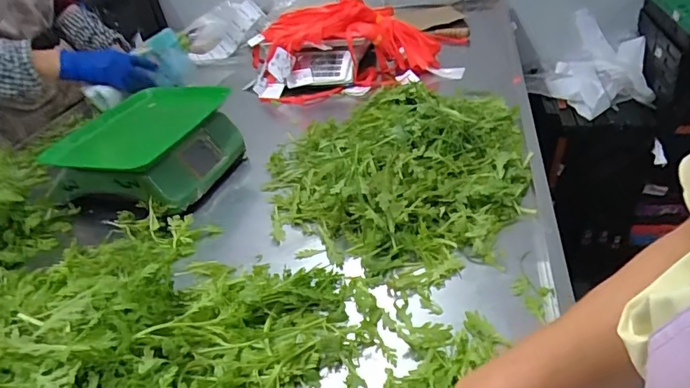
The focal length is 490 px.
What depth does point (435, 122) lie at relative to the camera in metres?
0.756

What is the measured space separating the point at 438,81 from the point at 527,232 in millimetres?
590

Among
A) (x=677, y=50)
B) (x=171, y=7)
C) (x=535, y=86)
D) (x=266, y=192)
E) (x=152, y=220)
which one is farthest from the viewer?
(x=171, y=7)

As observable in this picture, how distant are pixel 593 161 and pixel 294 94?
0.861 metres

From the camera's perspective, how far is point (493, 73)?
1337mm

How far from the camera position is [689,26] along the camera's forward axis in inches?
45.84

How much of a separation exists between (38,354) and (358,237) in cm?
38.9

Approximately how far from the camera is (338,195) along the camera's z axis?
0.670 metres

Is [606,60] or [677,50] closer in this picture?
[677,50]

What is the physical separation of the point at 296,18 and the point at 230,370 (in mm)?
866

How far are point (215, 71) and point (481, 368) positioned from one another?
113.3 cm

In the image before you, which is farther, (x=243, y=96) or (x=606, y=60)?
(x=606, y=60)

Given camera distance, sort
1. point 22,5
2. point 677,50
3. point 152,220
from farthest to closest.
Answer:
point 677,50 > point 22,5 > point 152,220

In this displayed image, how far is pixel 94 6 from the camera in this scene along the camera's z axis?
131.7 centimetres

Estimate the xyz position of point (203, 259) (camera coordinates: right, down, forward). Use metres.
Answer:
(-0.197, 0.092, 0.682)

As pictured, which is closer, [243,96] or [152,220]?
[152,220]

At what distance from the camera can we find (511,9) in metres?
1.514

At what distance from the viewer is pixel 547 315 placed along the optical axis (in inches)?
21.06

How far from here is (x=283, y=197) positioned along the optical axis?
765mm

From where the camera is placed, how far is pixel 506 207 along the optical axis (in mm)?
674

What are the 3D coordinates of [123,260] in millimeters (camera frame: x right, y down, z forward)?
(-303, 91, 668)

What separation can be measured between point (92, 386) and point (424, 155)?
1.677ft

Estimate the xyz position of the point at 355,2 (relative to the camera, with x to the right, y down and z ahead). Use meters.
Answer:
(0.023, -0.435, 1.110)
